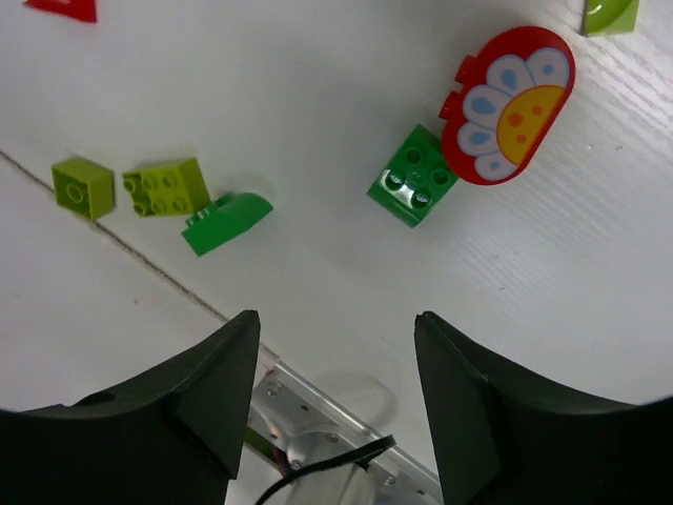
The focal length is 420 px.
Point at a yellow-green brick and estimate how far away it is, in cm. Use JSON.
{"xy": [169, 188], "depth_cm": 25.3}
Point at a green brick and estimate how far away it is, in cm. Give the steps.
Pixel: (416, 178)
Opposite edges: (392, 158), (441, 197)
Span in the image = sqrt((441 - 392)^2 + (197 - 158)^2) = 63 px
Actual span ≈ 3.1 cm
Depth = focal length * actual span / span in the image = 420 * 3.1 / 63 = 20.7 cm
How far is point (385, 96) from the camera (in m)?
0.206
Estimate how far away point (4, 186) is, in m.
0.329
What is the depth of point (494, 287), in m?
0.238
